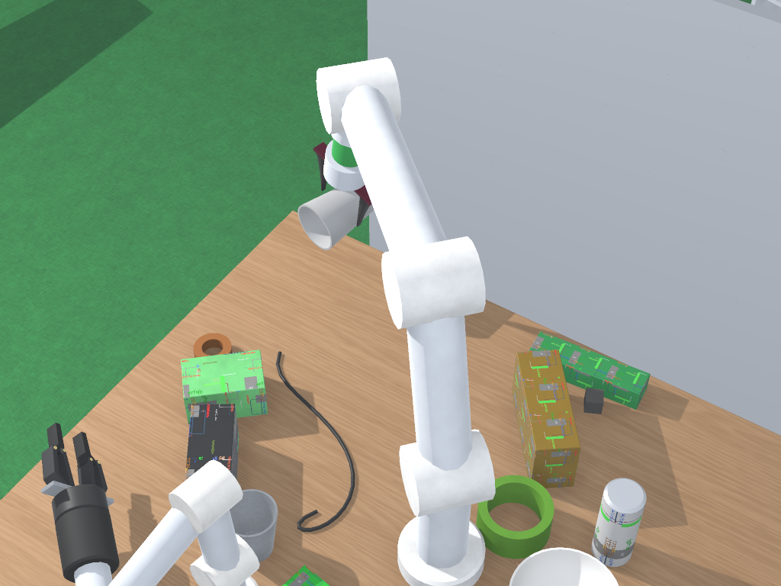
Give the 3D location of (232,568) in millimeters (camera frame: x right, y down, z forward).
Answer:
(-189, 330, 1524)

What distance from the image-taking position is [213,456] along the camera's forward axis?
5.556ft

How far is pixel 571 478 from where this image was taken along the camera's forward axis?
1.740 meters

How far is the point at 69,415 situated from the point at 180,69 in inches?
51.49

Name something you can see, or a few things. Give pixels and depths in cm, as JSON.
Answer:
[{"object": "can", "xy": [618, 522], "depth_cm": 159.0}]

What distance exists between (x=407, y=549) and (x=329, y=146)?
570 millimetres

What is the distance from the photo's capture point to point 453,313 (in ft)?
4.545

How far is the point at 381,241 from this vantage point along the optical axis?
96.89 inches

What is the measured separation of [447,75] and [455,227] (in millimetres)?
332

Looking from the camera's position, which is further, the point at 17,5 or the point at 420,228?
the point at 17,5

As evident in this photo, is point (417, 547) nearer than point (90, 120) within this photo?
Yes

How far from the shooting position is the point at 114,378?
3.025m

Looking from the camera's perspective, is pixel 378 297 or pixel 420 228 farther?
pixel 378 297

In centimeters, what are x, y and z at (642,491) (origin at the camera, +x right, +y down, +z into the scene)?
(31.5, 24.7, 159.1)

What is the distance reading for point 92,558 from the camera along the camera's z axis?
155.9cm

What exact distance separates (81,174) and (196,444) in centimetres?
197.5

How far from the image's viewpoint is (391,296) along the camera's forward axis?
55.14 inches

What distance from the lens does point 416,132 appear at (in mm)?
2212
